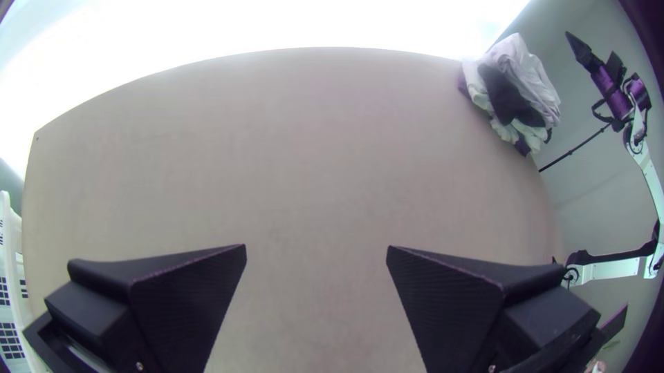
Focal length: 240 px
[INFO] foreground pick, pixel (x=327, y=340) vs pixel (x=297, y=128): Pixel (x=327, y=340).
[INFO] pixel (x=186, y=220) range from camera: 236 mm.
[INFO] pixel (x=342, y=40) camera depth: 434 mm.
[INFO] farthest of pixel (x=259, y=45) and pixel (x=391, y=179): Pixel (x=259, y=45).
[INFO] pixel (x=149, y=111) depth (from camera): 270 mm.
